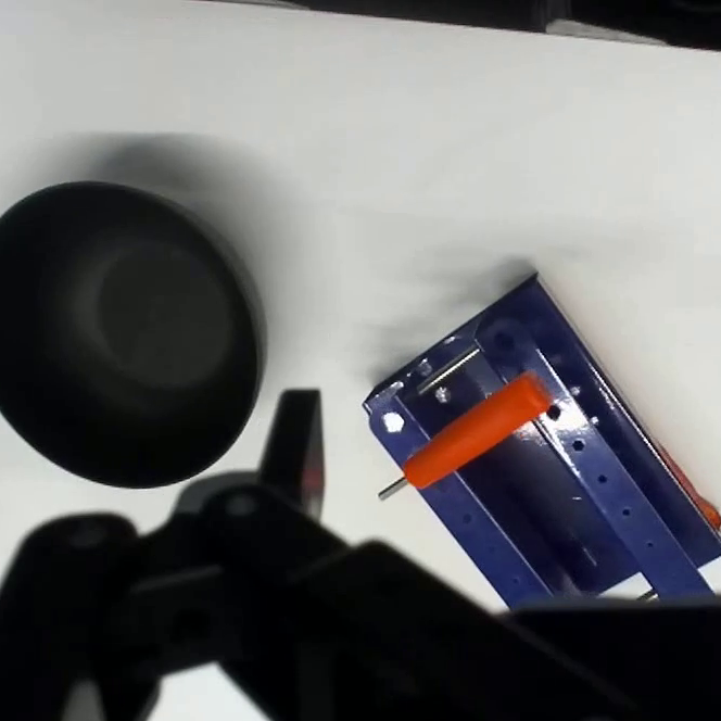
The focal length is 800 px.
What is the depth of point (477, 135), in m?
0.475
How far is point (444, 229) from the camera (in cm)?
49.0
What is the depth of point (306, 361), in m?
0.523
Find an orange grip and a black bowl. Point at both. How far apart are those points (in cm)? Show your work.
Orange grip: at (519, 400), depth ≈ 42.8 cm
Black bowl: at (114, 329), depth ≈ 53.8 cm
Offset across the image ≈ 26.4 cm
Depth offset = 53.8 − 42.8 = 11.0 cm
Straight-line distance = √(offset across the image² + depth offset²) = √(26.4² + 11.0²) = 28.6 cm
